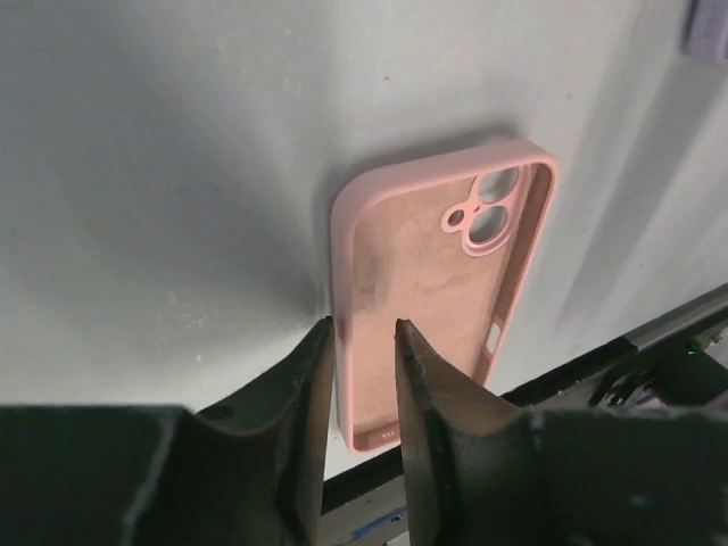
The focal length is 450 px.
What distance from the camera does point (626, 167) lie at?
19.4cm

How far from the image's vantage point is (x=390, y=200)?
0.131 meters

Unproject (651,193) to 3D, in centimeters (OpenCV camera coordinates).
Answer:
(14.2, -4.1, 22.1)

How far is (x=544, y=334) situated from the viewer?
267mm

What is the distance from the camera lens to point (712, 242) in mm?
315

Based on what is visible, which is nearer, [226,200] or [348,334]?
[226,200]

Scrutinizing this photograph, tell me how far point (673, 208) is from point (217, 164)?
251 millimetres

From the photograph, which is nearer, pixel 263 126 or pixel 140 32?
pixel 140 32

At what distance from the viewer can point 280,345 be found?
0.154 m

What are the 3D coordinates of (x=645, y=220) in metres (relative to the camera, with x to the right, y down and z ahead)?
(0.150, -0.030, 0.237)

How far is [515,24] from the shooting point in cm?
12.0

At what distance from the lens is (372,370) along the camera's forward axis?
186 millimetres

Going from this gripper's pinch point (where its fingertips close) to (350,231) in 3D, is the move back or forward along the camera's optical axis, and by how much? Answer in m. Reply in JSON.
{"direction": "back", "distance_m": 0.027}

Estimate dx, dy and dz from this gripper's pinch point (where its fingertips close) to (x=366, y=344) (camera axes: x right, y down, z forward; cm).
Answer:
(0.1, 0.8, 2.3)

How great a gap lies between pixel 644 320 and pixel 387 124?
0.327m

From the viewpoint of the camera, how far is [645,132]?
0.604 ft

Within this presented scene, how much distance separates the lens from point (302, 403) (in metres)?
0.082

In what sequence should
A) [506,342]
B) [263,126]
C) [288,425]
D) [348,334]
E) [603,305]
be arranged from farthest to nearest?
[603,305] > [506,342] > [348,334] > [263,126] > [288,425]

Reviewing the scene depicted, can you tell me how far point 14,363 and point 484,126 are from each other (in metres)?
0.143

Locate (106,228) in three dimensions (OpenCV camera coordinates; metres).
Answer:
(-0.059, -0.011, 0.100)

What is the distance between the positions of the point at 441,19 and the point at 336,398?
0.148 m

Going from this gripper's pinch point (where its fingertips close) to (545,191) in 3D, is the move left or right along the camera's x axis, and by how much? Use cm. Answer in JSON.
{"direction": "right", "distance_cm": 6.3}

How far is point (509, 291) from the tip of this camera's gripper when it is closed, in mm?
78

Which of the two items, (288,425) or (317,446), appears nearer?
(288,425)

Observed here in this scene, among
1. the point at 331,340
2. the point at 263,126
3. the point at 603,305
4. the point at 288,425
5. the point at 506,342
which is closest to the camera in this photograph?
the point at 288,425

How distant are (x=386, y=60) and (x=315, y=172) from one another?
0.033 metres
